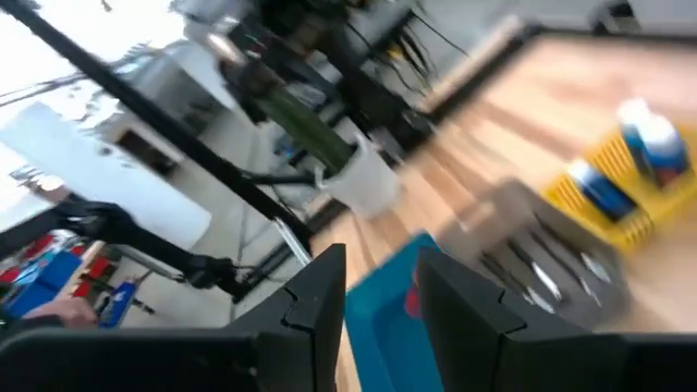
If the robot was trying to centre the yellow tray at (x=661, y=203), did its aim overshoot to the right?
No
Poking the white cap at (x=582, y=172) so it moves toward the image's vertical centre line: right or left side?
Right
